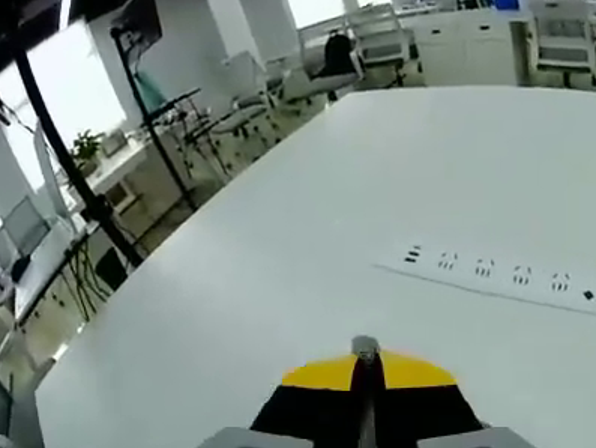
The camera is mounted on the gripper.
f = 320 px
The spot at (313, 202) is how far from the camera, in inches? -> 20.5 inches.
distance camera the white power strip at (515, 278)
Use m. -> 0.260 meters.
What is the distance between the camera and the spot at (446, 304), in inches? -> 11.0 inches.
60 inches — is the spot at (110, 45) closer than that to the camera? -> No.
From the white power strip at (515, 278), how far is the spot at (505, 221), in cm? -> 8.9 centimeters.
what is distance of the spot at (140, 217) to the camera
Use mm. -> 3216 millimeters.
